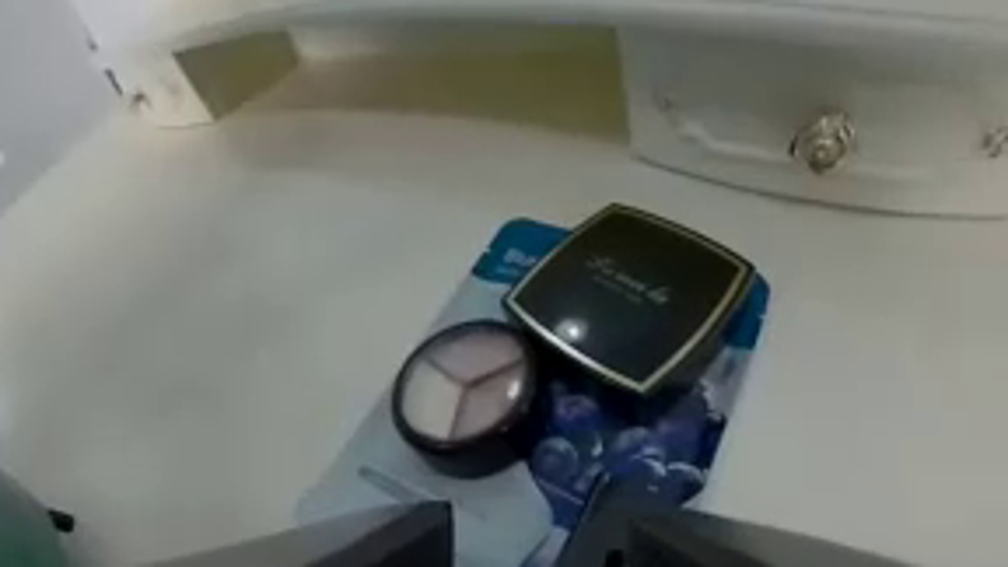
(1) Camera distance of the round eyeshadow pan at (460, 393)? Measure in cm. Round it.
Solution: 16 cm
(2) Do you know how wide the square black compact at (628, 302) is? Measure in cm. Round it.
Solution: 7 cm
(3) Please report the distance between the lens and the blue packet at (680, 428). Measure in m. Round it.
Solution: 0.15 m
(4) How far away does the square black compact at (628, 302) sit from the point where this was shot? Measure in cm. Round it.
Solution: 17 cm
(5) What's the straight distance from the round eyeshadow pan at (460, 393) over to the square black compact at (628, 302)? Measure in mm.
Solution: 62 mm
